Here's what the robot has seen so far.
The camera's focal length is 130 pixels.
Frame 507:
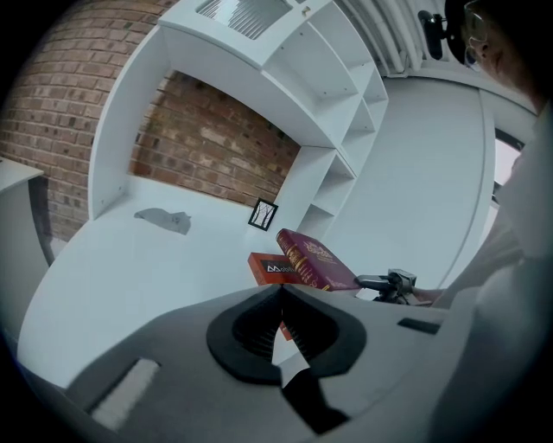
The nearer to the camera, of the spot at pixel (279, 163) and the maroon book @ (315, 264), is the maroon book @ (315, 264).
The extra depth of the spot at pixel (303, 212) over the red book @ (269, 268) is 0.214 m.
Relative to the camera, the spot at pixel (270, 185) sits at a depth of 0.761 m.
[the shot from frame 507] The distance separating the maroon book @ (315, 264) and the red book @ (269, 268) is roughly 0.149 m.
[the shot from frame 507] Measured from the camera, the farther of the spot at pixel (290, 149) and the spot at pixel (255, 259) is the spot at pixel (290, 149).
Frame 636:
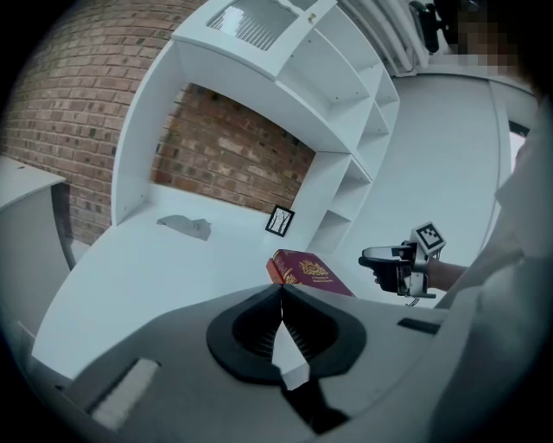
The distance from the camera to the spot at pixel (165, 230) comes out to 0.327 m.
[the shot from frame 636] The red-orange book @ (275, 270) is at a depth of 0.355 m.
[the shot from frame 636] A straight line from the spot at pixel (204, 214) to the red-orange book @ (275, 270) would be 0.398 m long.
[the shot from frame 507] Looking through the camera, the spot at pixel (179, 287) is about 0.206 m away.
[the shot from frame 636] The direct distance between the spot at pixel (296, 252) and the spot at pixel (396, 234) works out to 0.816 m.
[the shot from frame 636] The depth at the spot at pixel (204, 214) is 0.530 m.
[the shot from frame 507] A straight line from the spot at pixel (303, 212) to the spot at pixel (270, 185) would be 0.304 m long.
